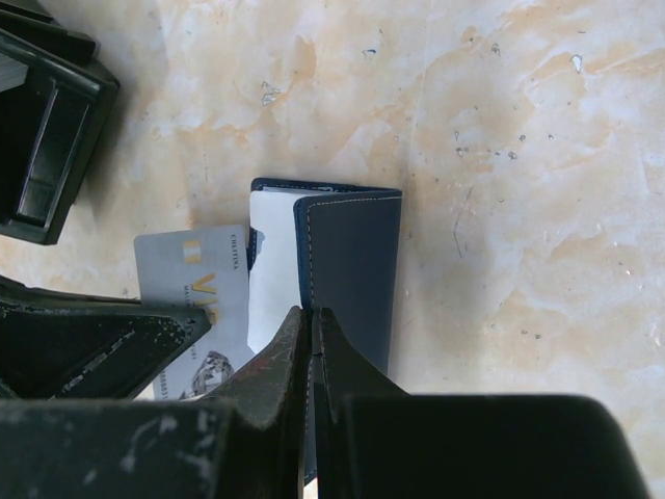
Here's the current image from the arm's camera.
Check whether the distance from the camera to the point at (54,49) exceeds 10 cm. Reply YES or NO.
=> YES
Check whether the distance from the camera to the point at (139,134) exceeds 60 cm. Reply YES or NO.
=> NO
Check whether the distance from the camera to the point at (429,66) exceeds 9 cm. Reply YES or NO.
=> YES
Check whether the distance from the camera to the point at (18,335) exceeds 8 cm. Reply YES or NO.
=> YES
